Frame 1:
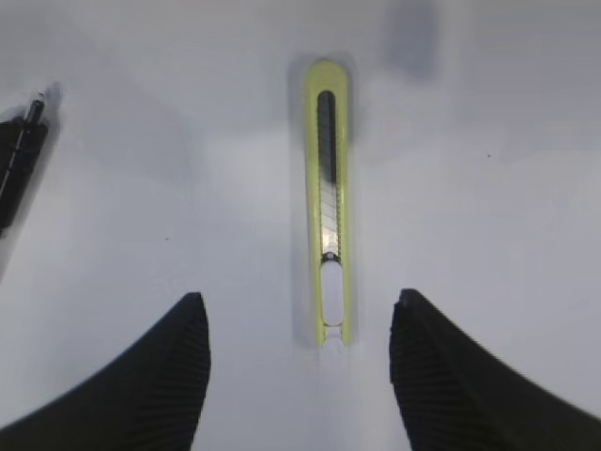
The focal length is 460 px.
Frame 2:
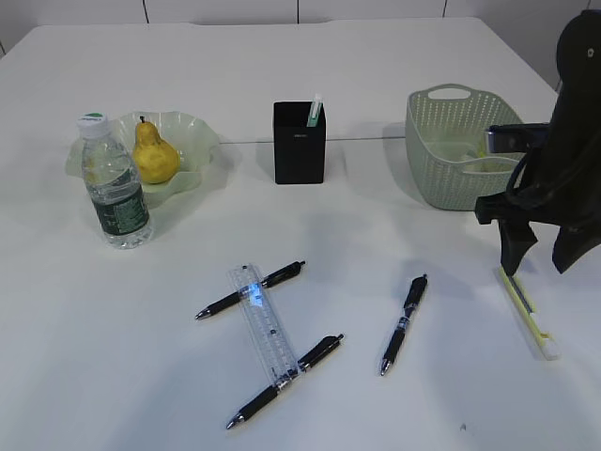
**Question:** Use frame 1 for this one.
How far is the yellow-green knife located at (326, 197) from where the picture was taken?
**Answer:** It's roughly 17.5 cm from the lens.

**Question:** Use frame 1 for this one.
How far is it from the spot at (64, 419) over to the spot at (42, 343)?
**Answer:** Around 16.1 cm.

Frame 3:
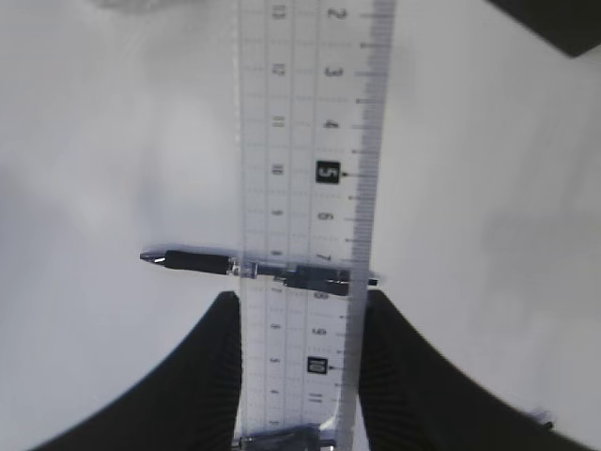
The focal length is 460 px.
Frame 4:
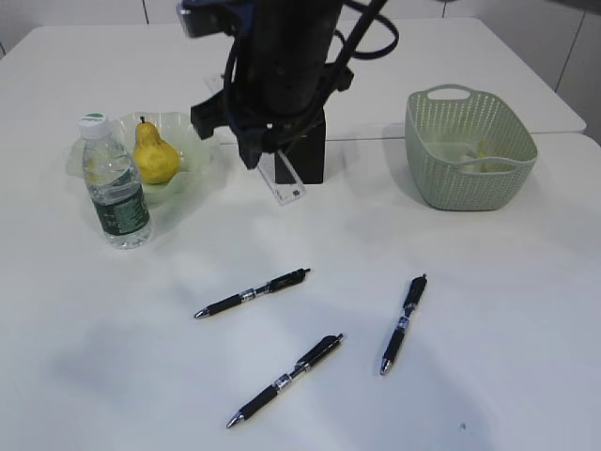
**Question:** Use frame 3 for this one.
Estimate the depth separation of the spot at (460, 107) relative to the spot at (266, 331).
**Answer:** Depth difference is 18.3 cm.

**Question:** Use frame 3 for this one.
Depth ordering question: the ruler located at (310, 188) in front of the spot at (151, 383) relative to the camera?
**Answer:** no

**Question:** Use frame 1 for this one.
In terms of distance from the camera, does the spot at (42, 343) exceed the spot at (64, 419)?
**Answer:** yes

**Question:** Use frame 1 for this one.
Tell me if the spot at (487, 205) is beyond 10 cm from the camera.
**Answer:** yes

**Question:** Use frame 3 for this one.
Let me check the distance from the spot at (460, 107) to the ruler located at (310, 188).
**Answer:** ~23.0 cm

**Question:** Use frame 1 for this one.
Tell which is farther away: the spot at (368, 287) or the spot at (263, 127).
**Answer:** The spot at (368, 287).

